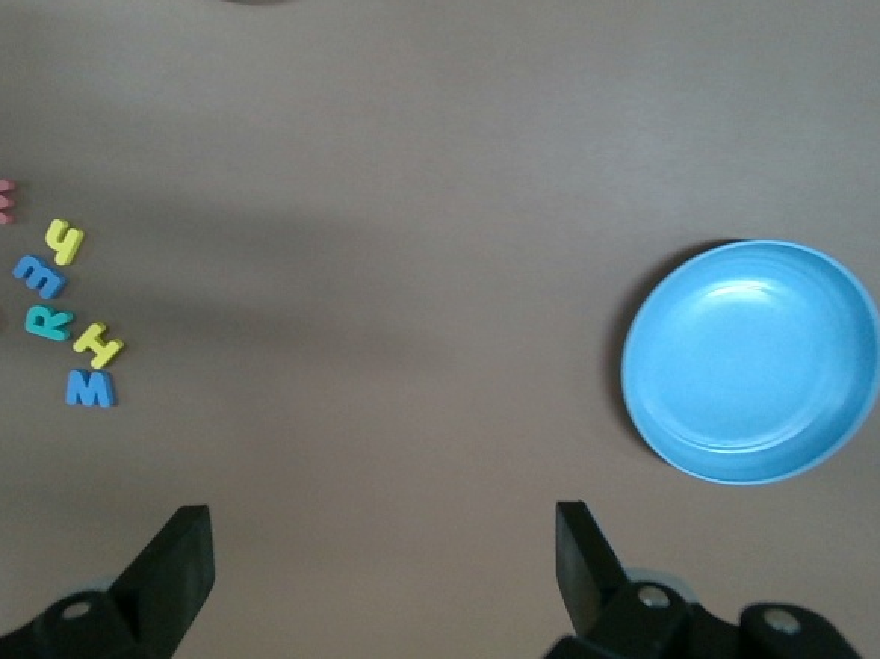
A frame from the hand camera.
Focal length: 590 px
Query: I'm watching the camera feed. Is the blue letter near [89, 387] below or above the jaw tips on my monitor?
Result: Above
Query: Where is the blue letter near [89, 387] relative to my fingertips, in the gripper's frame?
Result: 271 millimeters left, 54 millimeters down, 331 millimeters forward
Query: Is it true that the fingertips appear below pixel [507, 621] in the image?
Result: No
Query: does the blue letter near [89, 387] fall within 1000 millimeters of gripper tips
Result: Yes
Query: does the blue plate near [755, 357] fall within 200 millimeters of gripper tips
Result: No
